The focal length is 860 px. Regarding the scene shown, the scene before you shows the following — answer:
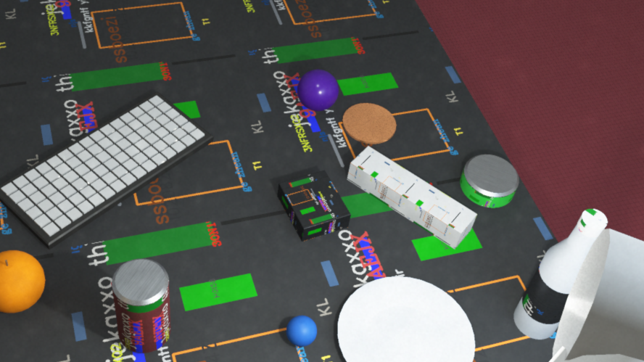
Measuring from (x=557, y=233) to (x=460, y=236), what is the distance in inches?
42.41

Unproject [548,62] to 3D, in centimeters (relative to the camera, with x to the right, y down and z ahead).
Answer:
(70.3, -36.7, 266.1)

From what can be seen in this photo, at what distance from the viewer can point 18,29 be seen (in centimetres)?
143.7

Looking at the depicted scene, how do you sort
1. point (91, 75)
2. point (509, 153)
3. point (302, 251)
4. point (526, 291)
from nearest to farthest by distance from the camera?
point (526, 291) < point (302, 251) < point (91, 75) < point (509, 153)

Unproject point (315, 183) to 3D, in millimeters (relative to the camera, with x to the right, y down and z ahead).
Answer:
(-10, 4, 1254)

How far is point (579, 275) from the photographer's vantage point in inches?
22.22

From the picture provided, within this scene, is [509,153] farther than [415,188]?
Yes

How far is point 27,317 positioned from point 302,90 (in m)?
0.535

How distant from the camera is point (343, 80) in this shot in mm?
1447

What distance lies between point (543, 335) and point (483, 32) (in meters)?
1.718

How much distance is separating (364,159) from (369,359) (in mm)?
317

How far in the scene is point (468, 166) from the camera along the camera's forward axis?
130.6 cm

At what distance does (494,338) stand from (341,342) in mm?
214

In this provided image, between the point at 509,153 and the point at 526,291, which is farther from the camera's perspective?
the point at 509,153

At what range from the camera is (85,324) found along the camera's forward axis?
110.0cm

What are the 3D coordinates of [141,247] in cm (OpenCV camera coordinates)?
(-25.0, 9.1, 118.6)

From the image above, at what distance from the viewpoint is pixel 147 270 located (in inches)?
40.15

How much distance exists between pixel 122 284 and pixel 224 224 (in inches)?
9.85

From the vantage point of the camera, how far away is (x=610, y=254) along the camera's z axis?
0.498 meters

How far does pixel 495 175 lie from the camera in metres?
1.300

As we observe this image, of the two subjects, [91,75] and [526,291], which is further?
[91,75]

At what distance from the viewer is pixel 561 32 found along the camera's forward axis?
276.6cm

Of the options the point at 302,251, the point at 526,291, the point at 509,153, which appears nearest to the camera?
the point at 526,291
